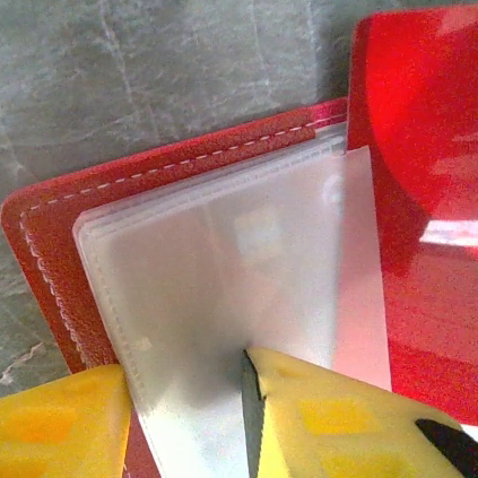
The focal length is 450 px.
In the wrist view, how should the gripper be shifted to sit in line with the pale sleeves at x=218, y=263 (mm)? Return JSON. Positive means right and down.

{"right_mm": 6, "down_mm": -27}

